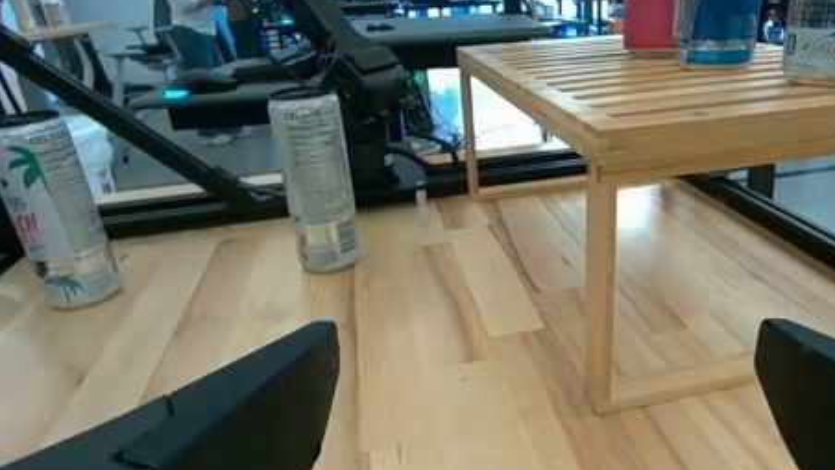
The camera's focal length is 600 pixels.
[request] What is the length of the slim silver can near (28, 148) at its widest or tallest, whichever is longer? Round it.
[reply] 16 cm
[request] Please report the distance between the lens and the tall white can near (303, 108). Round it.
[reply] 48 cm
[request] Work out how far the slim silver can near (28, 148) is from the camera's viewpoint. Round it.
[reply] 44 cm
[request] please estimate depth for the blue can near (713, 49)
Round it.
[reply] 40 cm
